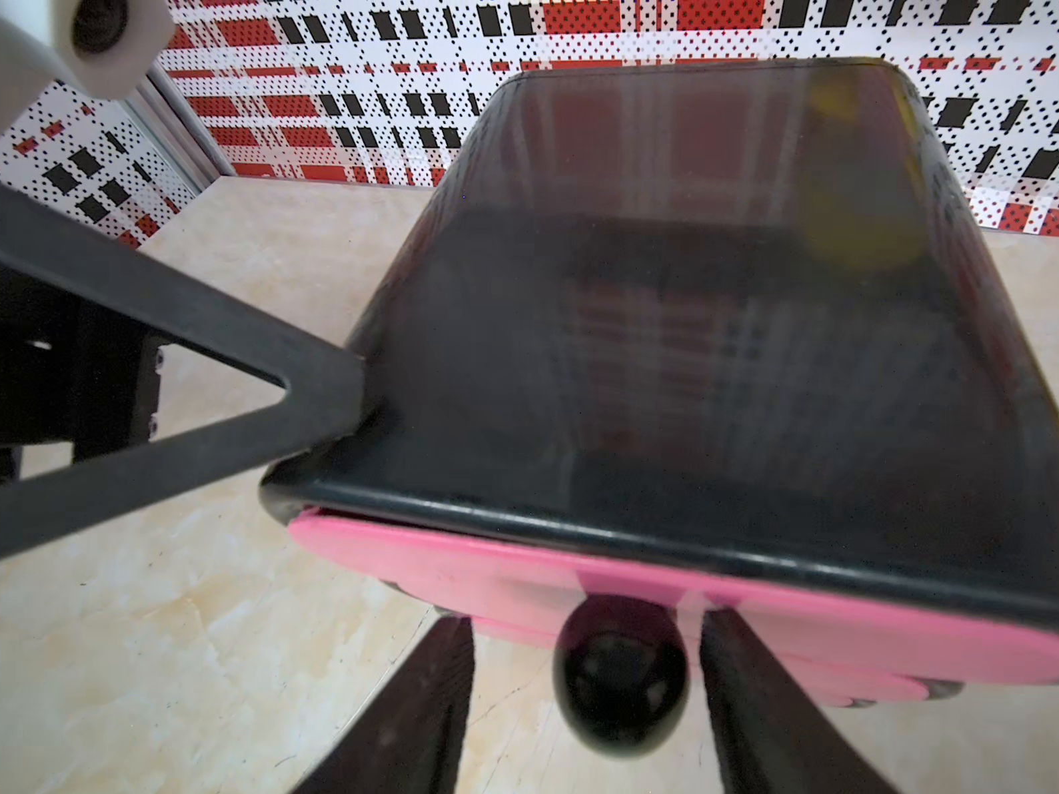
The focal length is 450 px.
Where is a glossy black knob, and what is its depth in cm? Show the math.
Pixel: (619, 647)
Edge pixels: (553, 664), (686, 687)
Size in the image = sqrt((686 - 553)^2 + (687 - 664)^2) = 135 px
True size: about 2.9 cm
Depth = focal length * true size / size in the image = 450 * 2.9 / 135 = 9.7 cm
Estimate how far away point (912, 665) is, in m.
0.103
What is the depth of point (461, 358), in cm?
11.8
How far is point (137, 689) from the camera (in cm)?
25.9
